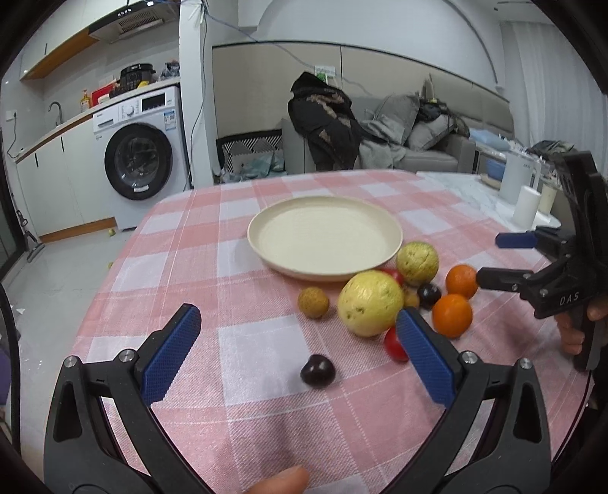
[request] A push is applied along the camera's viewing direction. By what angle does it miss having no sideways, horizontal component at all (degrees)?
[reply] Around 56°
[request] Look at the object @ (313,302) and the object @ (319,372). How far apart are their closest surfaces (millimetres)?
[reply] Around 48 millimeters
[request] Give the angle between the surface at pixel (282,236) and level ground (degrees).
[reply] Around 4°
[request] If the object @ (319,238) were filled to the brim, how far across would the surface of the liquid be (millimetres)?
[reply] Around 191 millimeters
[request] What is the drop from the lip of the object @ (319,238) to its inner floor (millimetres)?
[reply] Around 23 millimeters
